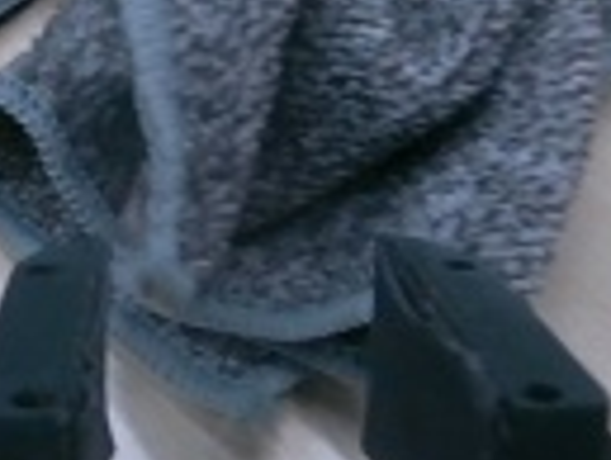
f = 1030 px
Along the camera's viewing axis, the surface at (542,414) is 7 cm out.
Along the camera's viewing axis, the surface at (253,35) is 14 cm out.
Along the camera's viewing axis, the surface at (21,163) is 17 cm out.
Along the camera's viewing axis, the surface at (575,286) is 16 cm out.
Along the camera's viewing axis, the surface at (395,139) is 15 cm out.
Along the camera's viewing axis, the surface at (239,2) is 14 cm out.
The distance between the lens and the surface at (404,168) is 16 cm.
